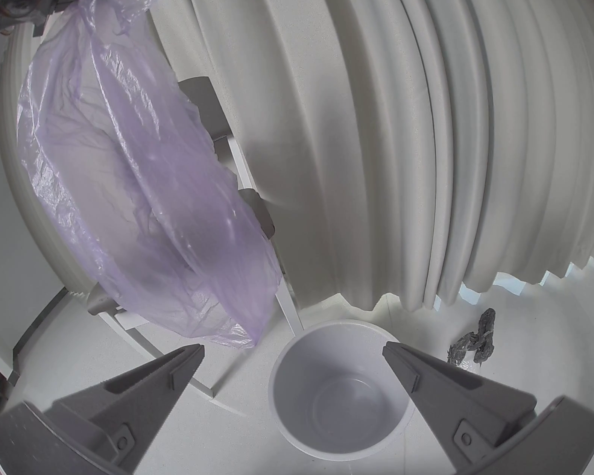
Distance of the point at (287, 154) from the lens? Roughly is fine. 42 centimetres.
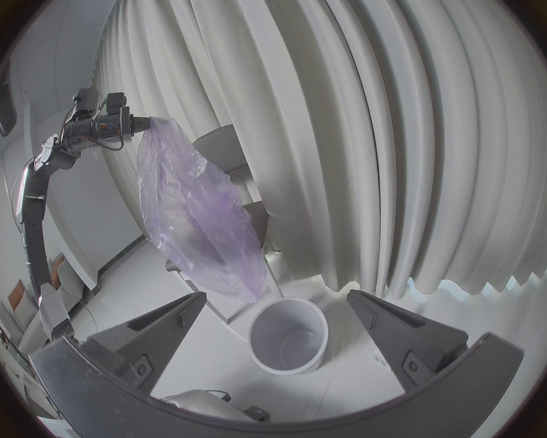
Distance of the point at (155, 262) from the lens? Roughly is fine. 148 centimetres.
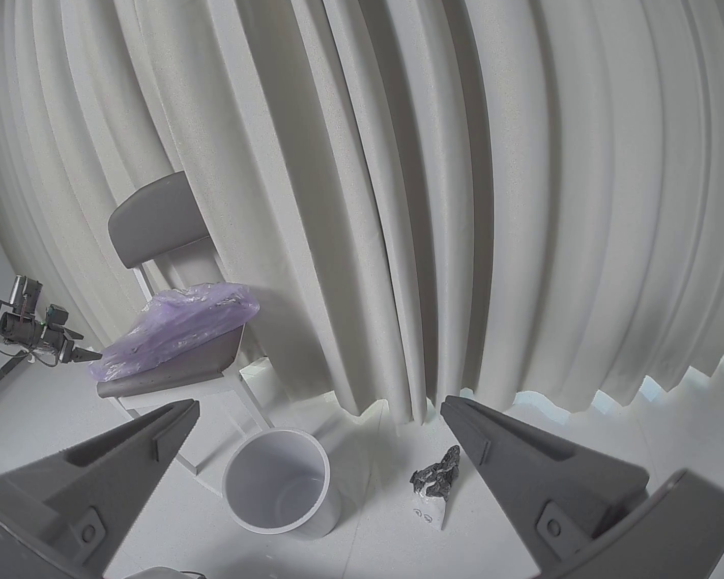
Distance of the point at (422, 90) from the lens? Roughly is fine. 32 centimetres.
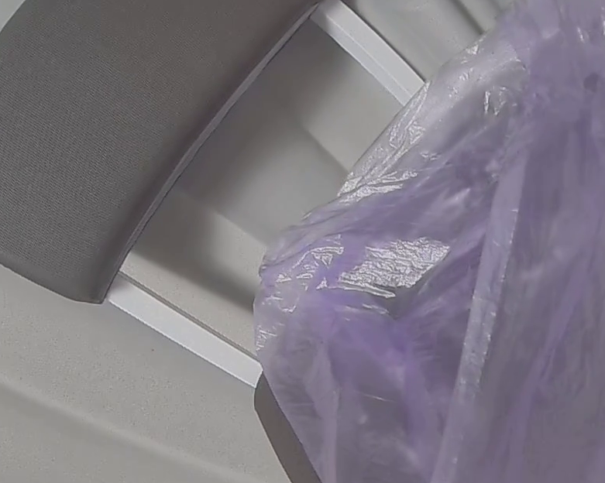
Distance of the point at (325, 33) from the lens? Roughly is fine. 43 centimetres.
